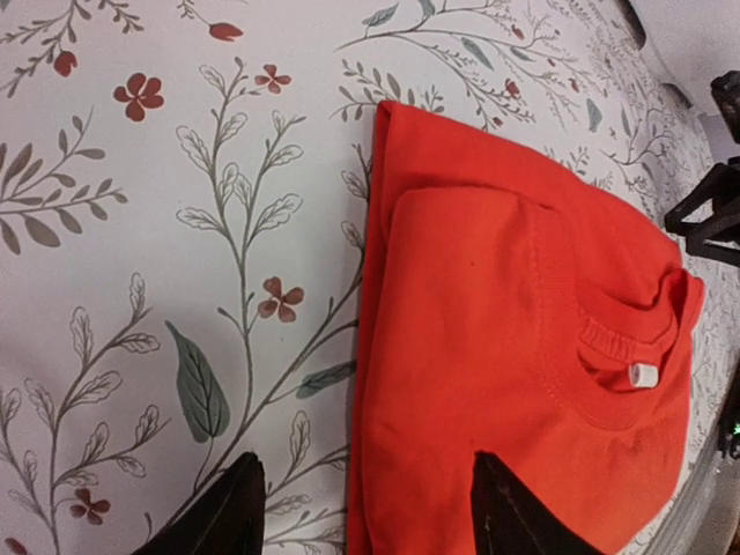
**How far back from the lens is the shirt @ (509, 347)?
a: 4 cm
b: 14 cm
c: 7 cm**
b

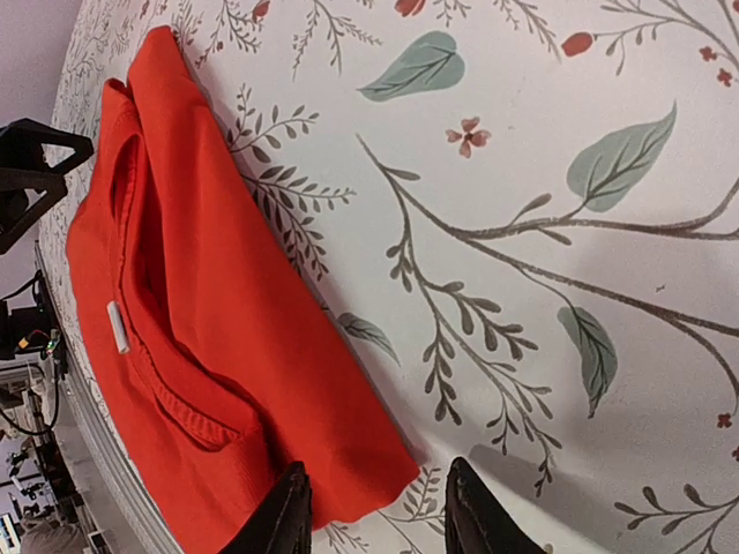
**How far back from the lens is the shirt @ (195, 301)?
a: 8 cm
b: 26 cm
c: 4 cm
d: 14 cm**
d

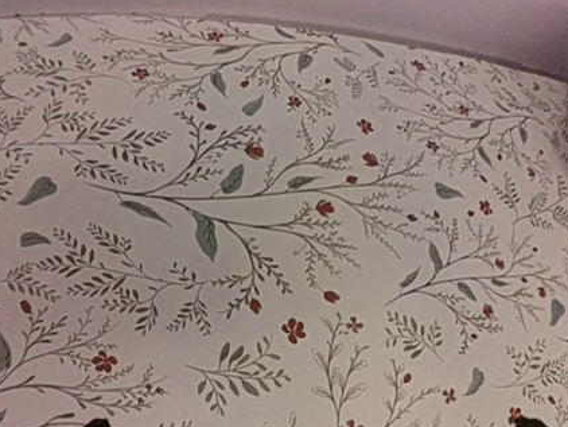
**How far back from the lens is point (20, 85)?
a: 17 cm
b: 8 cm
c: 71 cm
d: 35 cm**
d

